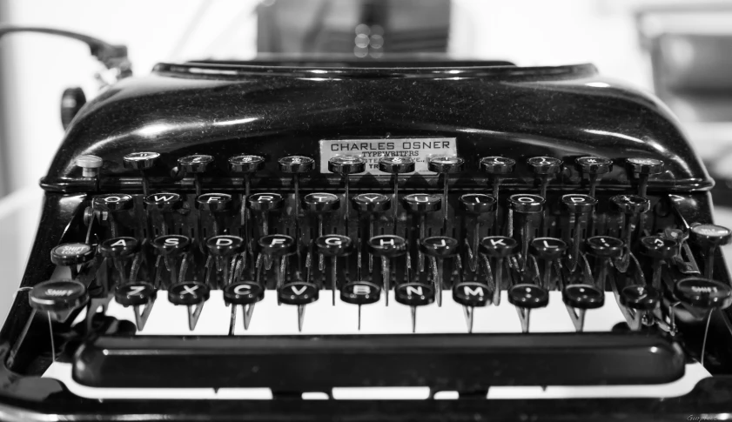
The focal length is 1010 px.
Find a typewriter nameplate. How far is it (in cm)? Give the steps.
Location: (386, 150)
Opposite edges: (320, 153), (456, 148)
Apparent span = sqrt((456 - 320)^2 + (153 - 148)^2) = 136 px
Actual span: about 5.3 cm
Distance = focal length * actual span / apparent span = 1010 * 5.3 / 136 = 39.4 cm
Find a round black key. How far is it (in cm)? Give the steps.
Location: (57, 296)
Opposite edges: (28, 298), (87, 294)
Apparent span = sqrt((87 - 28)^2 + (298 - 294)^2) = 59 px
Actual span: about 2.0 cm
Distance = focal length * actual span / apparent span = 1010 * 2.0 / 59 = 34.2 cm
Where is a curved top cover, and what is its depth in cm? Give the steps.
Location: (371, 114)
Opposite edges: (73, 124), (674, 119)
Apparent span = sqrt((674 - 73)^2 + (124 - 119)^2) = 601 px
Actual span: about 23.7 cm
Distance = focal length * actual span / apparent span = 1010 * 23.7 / 601 = 39.8 cm
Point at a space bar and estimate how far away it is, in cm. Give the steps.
Location: (378, 363)
Opposite edges: (73, 367), (682, 358)
Apparent span = sqrt((682 - 73)^2 + (367 - 358)^2) = 609 px
Actual span: about 20.6 cm
Distance = focal length * actual span / apparent span = 1010 * 20.6 / 609 = 34.2 cm
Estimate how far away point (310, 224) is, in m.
0.408
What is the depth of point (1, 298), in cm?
46.4
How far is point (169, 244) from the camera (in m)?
0.361
